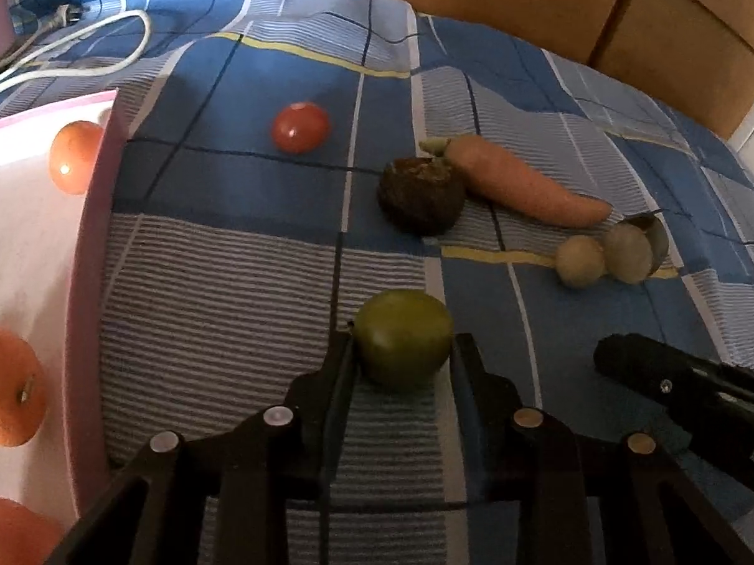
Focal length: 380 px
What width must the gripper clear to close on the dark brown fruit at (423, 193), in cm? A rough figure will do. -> 4 centimetres.
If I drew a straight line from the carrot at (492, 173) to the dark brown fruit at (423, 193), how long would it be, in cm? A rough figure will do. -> 4 centimetres.
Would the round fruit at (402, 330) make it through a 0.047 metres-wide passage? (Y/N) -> Y.
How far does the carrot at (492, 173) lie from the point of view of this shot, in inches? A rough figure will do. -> 7 inches.
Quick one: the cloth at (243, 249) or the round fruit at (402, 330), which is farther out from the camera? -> The cloth.
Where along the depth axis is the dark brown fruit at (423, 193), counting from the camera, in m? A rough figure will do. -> 0.17 metres.
